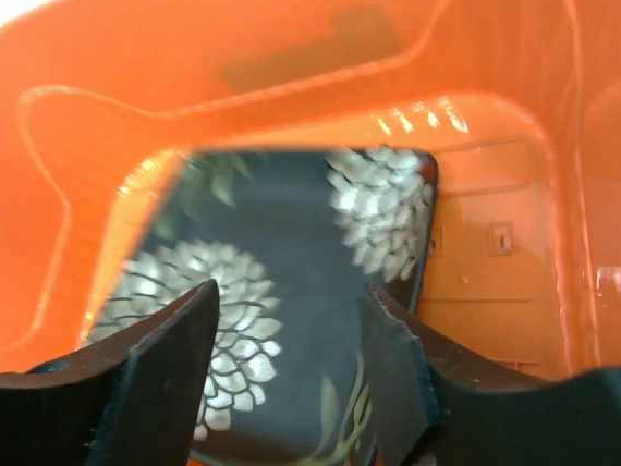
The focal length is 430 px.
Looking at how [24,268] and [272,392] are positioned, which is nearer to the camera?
[272,392]

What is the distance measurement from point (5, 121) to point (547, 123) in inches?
13.92

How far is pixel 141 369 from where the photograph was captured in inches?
3.14

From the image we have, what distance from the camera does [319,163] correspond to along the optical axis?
0.909 feet

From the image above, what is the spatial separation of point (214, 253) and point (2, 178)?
17.4 centimetres

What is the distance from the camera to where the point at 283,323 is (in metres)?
0.242

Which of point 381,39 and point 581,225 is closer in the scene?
point 581,225

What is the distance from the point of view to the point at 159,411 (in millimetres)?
90

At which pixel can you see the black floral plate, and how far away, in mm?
[285, 306], 247 mm

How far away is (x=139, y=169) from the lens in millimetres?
383

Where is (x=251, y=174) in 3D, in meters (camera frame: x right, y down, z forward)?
(-0.041, -0.040, 0.293)

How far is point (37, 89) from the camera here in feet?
0.999

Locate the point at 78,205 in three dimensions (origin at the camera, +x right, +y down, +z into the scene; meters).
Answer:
(-0.196, -0.023, 0.357)

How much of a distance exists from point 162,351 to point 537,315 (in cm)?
18.7

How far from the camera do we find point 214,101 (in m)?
0.320

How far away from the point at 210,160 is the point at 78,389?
26.3cm

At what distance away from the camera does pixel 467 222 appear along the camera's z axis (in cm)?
24.3

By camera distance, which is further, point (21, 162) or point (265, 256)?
point (21, 162)
